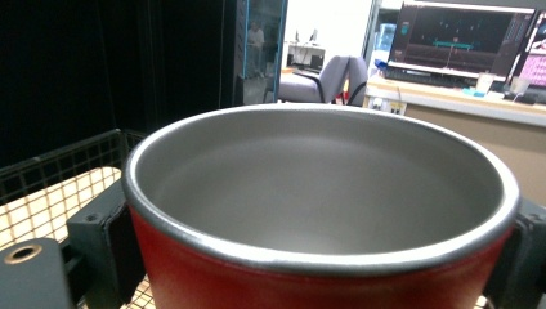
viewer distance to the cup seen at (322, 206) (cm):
13
